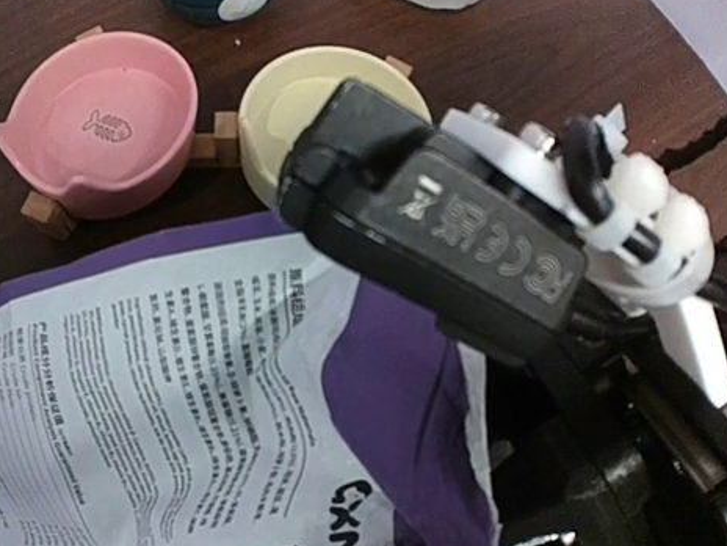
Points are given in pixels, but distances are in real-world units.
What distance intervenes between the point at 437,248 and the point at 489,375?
2.51 inches

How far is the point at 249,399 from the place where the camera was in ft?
0.539

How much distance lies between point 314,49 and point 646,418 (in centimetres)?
32.2

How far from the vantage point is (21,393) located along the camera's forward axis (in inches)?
6.49

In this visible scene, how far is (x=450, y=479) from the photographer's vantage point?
0.109 m

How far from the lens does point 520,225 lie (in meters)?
0.074

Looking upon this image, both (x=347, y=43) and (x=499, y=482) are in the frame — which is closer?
(x=499, y=482)

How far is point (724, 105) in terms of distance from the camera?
53.5 centimetres

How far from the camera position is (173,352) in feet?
0.532

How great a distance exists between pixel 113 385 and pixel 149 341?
0.021 m

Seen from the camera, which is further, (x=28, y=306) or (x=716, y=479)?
(x=28, y=306)

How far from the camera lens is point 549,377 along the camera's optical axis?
0.113m

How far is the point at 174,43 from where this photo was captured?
0.383 meters

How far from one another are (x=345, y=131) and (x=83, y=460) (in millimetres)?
159

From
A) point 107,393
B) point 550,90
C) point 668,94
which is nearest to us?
point 107,393

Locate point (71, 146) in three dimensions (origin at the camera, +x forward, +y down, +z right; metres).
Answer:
(0.314, -0.088, -0.196)

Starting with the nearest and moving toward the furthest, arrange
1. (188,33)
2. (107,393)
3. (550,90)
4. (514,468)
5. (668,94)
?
(514,468) → (107,393) → (188,33) → (550,90) → (668,94)

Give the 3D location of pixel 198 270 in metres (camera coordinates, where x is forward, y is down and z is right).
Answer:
(0.162, -0.001, -0.052)

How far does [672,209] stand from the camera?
70 millimetres

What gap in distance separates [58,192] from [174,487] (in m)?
0.195

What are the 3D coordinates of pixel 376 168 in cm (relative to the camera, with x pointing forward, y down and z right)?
(7.3, -1.5, 0.2)

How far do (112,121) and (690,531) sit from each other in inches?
14.70

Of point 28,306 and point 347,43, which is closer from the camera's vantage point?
point 28,306
